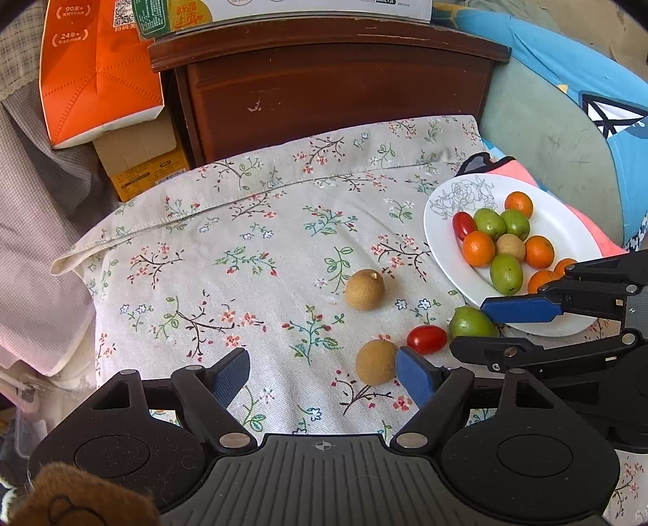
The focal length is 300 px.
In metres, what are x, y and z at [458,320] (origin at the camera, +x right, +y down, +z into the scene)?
(0.089, 0.027, 0.186)

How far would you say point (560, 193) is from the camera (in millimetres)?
342

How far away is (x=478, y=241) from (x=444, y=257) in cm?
3.2

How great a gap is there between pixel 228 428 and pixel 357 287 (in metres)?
0.14

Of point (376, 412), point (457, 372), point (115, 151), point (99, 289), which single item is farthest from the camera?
point (115, 151)

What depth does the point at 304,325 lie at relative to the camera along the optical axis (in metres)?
0.21

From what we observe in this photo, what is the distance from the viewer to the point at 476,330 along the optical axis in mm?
178

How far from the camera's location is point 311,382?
0.18 meters

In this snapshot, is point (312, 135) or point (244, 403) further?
point (312, 135)

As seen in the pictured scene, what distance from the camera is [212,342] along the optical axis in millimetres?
198

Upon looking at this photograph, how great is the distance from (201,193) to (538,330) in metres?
0.33

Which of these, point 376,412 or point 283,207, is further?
point 283,207

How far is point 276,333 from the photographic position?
20.2 cm

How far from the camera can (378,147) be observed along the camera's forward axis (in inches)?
13.09

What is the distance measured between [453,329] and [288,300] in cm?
11.9

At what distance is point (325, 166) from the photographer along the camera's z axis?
1.033 ft

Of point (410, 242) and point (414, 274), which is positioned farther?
point (410, 242)

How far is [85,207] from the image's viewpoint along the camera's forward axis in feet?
1.14

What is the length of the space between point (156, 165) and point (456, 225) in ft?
1.40

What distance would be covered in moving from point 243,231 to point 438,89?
33.1 cm

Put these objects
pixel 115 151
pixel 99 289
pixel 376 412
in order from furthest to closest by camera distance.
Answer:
pixel 115 151, pixel 99 289, pixel 376 412

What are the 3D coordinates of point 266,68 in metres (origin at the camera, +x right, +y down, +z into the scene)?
(-0.060, -0.214, 0.248)

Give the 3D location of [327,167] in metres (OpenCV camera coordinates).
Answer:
(0.003, -0.123, 0.317)
